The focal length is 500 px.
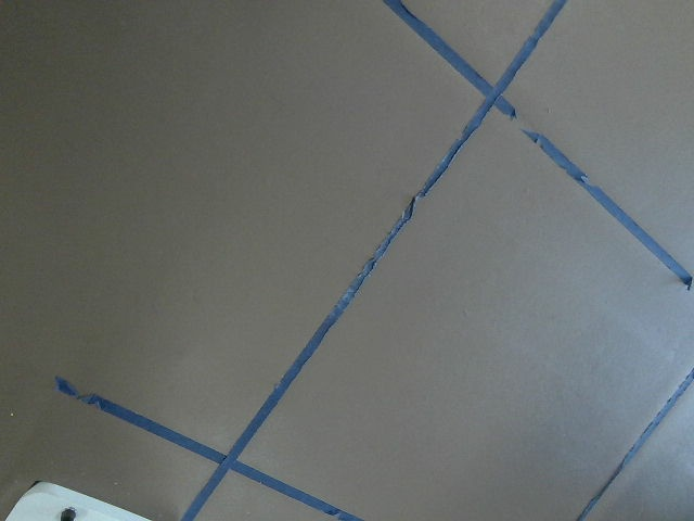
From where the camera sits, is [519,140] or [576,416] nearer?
[519,140]

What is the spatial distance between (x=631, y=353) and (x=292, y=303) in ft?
1.20

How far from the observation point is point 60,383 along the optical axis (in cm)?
39.8

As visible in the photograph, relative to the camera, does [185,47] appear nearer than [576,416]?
Yes

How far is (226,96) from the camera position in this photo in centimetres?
37.7

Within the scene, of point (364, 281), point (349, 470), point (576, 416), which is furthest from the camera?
point (576, 416)

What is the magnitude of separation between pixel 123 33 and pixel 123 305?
200 mm

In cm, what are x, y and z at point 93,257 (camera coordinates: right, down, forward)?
(-19.2, -0.4, 38.2)

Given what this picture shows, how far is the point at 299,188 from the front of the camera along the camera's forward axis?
406 millimetres

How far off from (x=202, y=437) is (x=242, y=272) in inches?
5.98

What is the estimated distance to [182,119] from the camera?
14.70 inches

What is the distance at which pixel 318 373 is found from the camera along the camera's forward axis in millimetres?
450

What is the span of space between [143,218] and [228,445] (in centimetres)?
21.1

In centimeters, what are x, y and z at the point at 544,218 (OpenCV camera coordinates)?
(18.3, -4.1, 46.7)

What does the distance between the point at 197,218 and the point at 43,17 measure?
0.17 m

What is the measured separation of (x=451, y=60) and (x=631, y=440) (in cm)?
45.7

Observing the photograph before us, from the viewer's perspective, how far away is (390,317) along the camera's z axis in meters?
0.45

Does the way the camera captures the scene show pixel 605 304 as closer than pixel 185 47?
No

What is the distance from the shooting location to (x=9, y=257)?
36.8cm

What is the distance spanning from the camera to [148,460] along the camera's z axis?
0.43 m

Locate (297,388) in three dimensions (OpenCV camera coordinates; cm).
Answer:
(-4.4, 11.1, 44.9)

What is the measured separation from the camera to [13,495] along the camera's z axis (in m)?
0.41

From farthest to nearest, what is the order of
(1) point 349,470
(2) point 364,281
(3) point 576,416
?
1. (3) point 576,416
2. (1) point 349,470
3. (2) point 364,281
